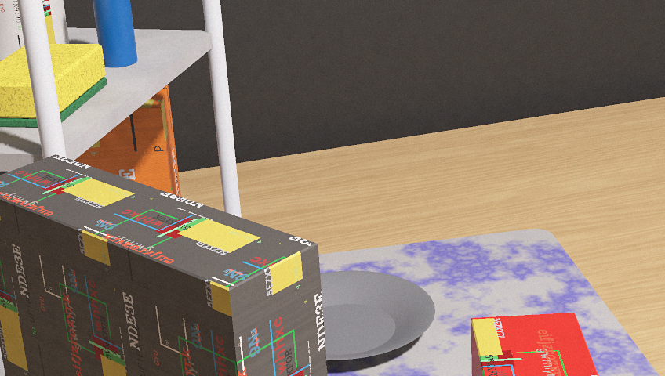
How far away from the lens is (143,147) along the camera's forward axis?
1115 millimetres

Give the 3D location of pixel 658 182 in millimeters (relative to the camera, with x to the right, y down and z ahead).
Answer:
(347, -6, 1321)

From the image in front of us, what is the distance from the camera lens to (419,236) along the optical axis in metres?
1.23

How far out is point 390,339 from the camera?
3.401ft

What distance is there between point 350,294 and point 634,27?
2.156 feet

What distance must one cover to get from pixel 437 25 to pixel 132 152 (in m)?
0.51

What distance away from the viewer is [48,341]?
0.63 meters

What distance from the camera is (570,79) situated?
1569mm

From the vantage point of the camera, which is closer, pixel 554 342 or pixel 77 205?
pixel 77 205

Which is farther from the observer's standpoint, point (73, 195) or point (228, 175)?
point (228, 175)

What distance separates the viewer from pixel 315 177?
139.1cm

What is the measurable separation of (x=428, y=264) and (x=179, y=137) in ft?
1.36

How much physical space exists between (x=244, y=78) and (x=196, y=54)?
479mm

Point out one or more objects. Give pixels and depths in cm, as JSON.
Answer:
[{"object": "sponge", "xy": [70, 77], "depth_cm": 83.1}]

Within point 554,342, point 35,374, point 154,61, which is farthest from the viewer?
point 154,61

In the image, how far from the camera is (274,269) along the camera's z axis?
530 millimetres

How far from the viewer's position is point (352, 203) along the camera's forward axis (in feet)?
4.33

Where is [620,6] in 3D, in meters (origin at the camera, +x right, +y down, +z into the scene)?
(0.360, -0.227, 1.550)
